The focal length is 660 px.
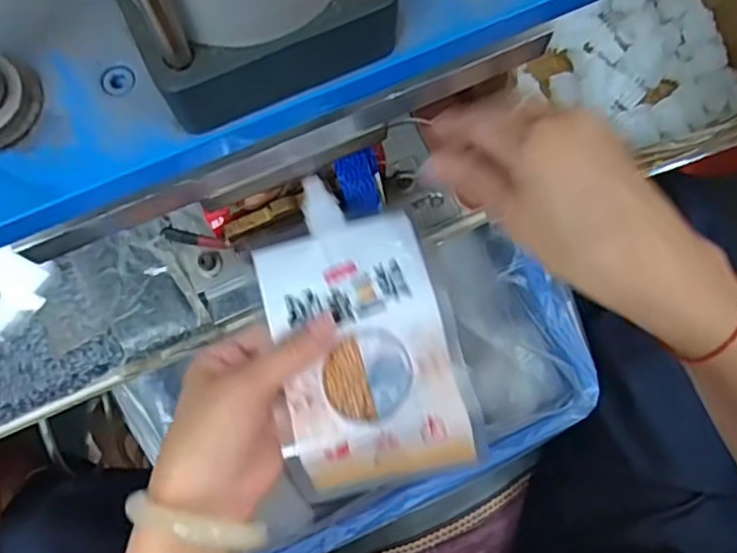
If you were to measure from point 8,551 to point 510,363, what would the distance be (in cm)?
47.4

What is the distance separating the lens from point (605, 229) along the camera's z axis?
284mm

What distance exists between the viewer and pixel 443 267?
0.644 m

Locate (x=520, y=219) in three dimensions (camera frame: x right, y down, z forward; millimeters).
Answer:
(70, -26, 305)

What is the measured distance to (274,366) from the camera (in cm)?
33.1

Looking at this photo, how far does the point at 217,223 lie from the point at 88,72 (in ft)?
0.639

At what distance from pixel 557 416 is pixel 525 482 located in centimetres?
8.7

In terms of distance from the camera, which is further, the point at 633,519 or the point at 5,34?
the point at 633,519

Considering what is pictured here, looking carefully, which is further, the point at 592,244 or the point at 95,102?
the point at 592,244

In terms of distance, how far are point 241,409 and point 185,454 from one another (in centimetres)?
3.3

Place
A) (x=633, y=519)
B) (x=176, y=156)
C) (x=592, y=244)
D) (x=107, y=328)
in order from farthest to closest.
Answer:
(x=633, y=519) > (x=107, y=328) > (x=592, y=244) > (x=176, y=156)

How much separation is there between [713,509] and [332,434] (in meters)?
0.348

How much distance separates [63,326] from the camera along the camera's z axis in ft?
1.411

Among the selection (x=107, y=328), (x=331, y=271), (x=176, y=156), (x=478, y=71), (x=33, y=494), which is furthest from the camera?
(x=33, y=494)

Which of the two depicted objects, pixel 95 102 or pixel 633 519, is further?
pixel 633 519

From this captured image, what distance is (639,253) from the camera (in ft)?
0.927

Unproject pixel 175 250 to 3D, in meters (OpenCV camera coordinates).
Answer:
(-0.129, -0.017, 0.437)

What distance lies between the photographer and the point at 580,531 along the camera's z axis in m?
0.566

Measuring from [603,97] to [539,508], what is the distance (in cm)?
36.6

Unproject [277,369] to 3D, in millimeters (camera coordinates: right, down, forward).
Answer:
(-46, 47, 331)

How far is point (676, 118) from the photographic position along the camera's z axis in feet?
1.436

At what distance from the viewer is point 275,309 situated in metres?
0.366

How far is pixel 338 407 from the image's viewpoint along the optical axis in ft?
1.169
